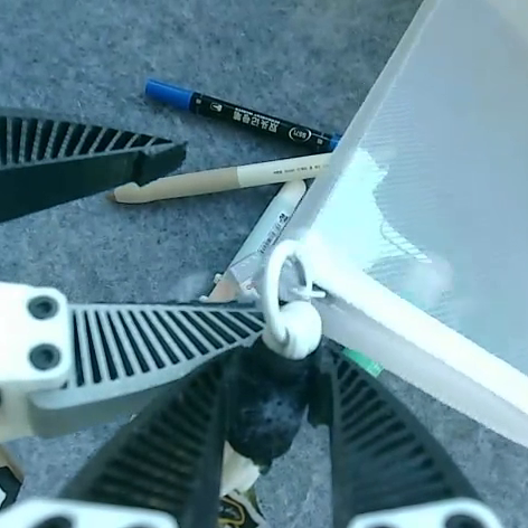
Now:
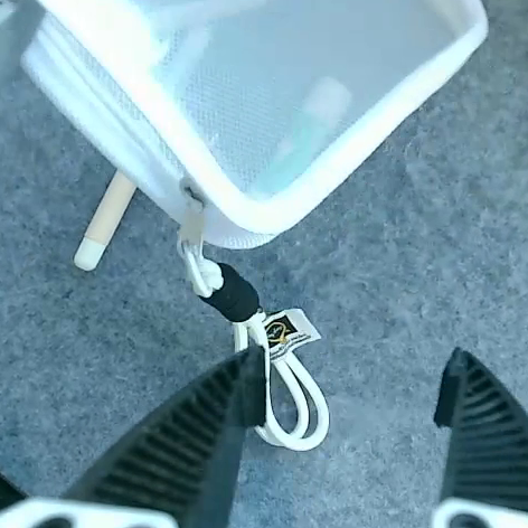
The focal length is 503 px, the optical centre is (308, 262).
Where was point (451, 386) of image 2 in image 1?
on the gripper
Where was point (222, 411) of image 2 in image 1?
on the gripper
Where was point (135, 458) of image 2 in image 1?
on the gripper
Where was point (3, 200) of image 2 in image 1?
hidden
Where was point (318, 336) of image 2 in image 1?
out of view
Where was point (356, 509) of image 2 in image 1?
out of view
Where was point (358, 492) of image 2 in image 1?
out of view
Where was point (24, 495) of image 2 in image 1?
out of view
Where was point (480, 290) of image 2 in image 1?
out of view
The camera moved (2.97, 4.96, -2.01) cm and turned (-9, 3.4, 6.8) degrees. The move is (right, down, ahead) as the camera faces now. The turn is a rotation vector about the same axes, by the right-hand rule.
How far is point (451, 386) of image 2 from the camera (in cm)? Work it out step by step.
Match in image 1: it moves with the camera, so can't triangulate
Depth ≈ 11.1 cm
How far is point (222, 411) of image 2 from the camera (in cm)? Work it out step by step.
Match in image 1: it moves with the camera, so can't triangulate
Depth ≈ 10.4 cm
